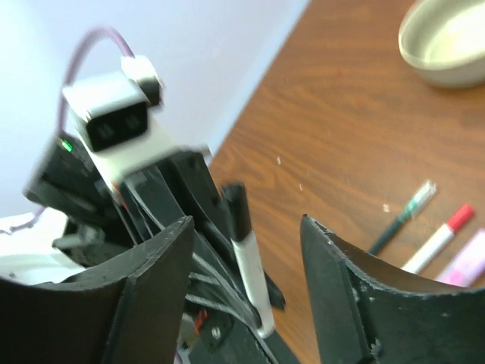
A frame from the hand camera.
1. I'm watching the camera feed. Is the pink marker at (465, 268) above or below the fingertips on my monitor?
below
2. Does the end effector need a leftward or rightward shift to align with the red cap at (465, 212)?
right
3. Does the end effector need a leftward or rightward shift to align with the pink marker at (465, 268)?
right
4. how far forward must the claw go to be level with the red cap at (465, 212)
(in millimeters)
95mm
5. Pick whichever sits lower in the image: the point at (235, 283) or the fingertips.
the point at (235, 283)
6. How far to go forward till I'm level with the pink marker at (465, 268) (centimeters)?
4.0cm
